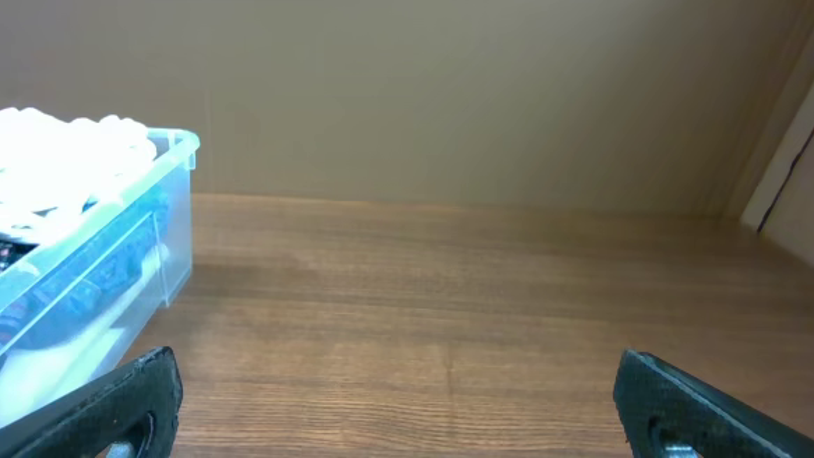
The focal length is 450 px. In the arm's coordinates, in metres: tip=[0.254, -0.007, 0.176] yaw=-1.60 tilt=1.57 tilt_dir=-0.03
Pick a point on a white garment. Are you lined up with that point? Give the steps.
White garment: pixel (48, 165)
Where the gripper would land, going straight down: below the picture
Error right in the picture ≈ -0.255 m
Error up in the picture ≈ 0.229 m
Picture right, in the arm's axes = (cos(yaw), sin(yaw)) = (cos(-1.60), sin(-1.60)) = (-0.029, -1.000)
Picture up, in the arm's axes = (-sin(yaw), cos(yaw)) = (1.000, -0.029)
Move = error right × picture right + error up × picture up = -0.255 × (-0.029, -1.000) + 0.229 × (1.000, -0.029) = (0.236, 0.248) m
Target = tip + move = (0.254, -0.007) + (0.236, 0.248) = (0.490, 0.241) m
Distance to move = √(0.236² + 0.248²) = 0.342 m
Lined up (within 0.02 m)? 0.342 ≥ 0.02, so no
